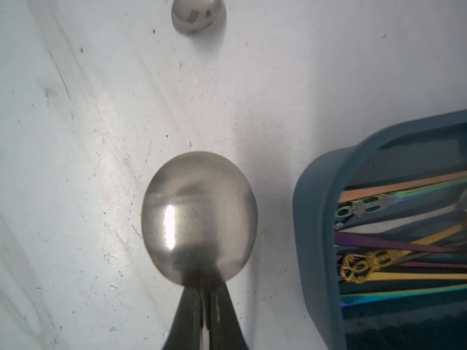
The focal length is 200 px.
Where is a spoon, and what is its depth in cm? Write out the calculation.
Pixel: (194, 13)
Opposite edges: (171, 17), (218, 17)
Apparent size = 218 − 171 = 47 px
Physical size ≈ 3.6 cm
Depth = focal length × physical size / apparent size = 200 × 3.6 / 47 = 15.3 cm
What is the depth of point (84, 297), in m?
0.168
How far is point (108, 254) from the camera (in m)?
0.165
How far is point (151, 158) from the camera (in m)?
0.160
